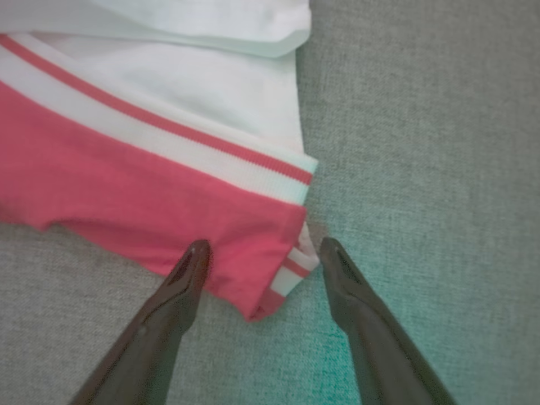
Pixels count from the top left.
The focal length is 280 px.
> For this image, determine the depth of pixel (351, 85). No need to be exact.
0.12 m
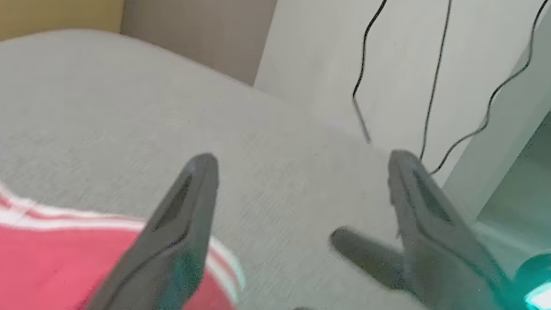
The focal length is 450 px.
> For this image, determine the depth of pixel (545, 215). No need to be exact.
0.92 m
